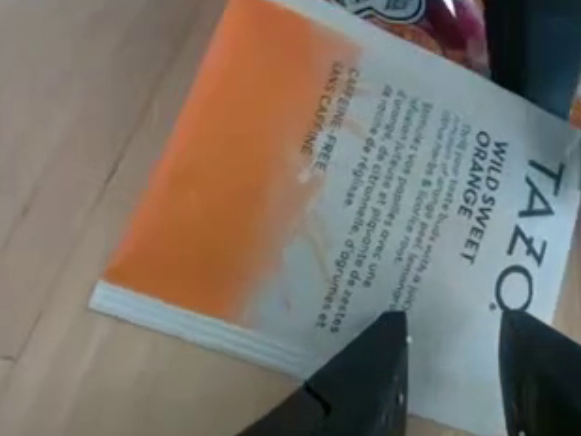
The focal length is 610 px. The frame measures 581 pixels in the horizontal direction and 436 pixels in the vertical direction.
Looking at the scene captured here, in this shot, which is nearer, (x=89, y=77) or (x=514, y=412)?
(x=514, y=412)

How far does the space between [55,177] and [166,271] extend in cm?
2.6

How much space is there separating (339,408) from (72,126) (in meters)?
0.080

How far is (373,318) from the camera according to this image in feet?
0.377

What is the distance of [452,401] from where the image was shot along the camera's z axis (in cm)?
11.7

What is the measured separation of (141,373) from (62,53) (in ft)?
0.213

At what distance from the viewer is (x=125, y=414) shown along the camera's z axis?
0.102 m

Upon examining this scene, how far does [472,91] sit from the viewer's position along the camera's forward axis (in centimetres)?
11.9

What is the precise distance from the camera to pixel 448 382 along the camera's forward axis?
0.382 ft

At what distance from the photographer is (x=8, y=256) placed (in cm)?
10.7

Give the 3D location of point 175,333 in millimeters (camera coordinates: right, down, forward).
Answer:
(-20, 20, 110)

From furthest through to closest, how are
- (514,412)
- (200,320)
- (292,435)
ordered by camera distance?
(200,320)
(514,412)
(292,435)

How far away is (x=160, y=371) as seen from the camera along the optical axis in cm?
10.7

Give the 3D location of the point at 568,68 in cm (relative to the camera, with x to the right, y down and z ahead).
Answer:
(5.5, -3.0, 11.5)

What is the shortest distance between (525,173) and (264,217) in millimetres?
53

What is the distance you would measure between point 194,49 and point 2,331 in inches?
2.73

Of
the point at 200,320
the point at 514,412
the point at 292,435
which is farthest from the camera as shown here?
the point at 200,320

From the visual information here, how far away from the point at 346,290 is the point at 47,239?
0.173ft

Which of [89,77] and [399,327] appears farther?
[89,77]

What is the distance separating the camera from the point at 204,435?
10.4 cm

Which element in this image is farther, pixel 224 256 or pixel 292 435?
pixel 224 256

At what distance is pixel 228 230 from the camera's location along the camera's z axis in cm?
11.5

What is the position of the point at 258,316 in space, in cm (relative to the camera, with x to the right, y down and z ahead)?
(-0.5, 1.8, 11.3)
